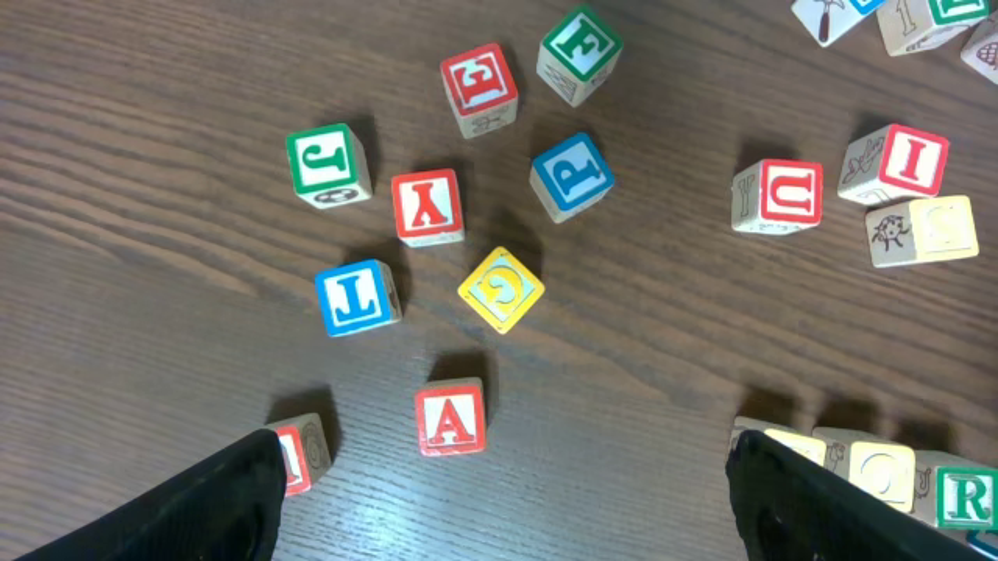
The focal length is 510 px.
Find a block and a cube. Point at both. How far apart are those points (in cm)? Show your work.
Block: pixel (501, 289), depth ~ 23.3 cm
Cube: pixel (569, 170), depth ~ 23.8 cm
Offset in the image plane ~ 6.4 cm
Depth offset = 23.8 - 23.3 = 0.5 cm
Total distance = sqrt(offset in the image plane**2 + depth offset**2) = sqrt(6.4**2 + 0.5**2) = 6.4 cm
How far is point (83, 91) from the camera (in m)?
0.268
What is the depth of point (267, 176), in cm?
26.6
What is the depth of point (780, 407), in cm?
26.2
